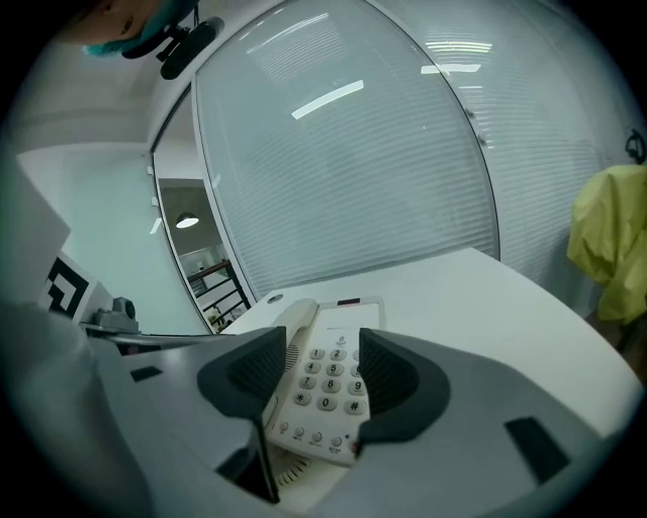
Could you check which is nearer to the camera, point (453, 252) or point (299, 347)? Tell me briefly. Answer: Pretty sure it's point (299, 347).
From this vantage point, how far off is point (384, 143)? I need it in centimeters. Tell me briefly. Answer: The camera is 37.5cm from point (384, 143).
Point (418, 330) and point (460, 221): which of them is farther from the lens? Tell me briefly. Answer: The farther one is point (460, 221).
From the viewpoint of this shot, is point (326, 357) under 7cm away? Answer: no
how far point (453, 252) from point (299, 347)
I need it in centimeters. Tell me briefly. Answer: Around 47.8cm, point to point.
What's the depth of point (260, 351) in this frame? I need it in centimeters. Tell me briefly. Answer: Approximately 6.8cm.
